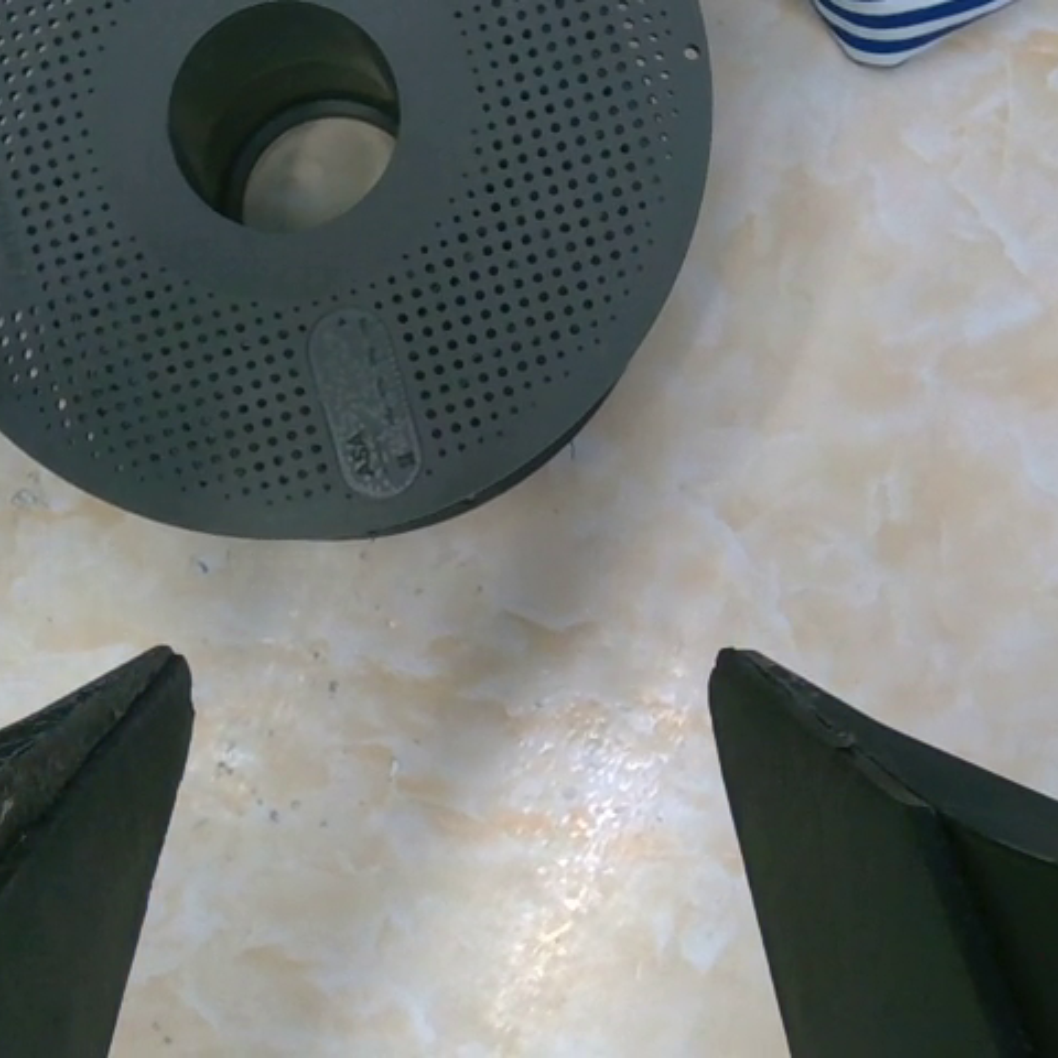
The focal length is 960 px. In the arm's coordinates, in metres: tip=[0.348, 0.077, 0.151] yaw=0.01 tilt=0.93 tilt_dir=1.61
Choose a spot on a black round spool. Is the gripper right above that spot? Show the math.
Black round spool: at (314, 384)
Spot straight below the gripper: (476, 632)
Error right in the picture: about -0.036 m
Error up in the picture: about 0.059 m
Picture right, in the arm's axes = (cos(yaw), sin(yaw)) = (cos(0.01), sin(0.01)) = (1.000, 0.010)
Picture up, in the arm's axes = (-sin(yaw), cos(yaw)) = (-0.010, 1.000)
Move = error right * picture right + error up * picture up = -0.036 * (1.000, 0.010) + 0.059 * (-0.010, 1.000) = (-0.037, 0.059) m
Target = tip + move = (0.348, 0.077) + (-0.037, 0.059) = (0.311, 0.136) m
Distance to move = sqrt((-0.037)^2 + 0.059^2) = 0.070 m
Lined up (within 0.02 m)? 0.070 >= 0.02, so no
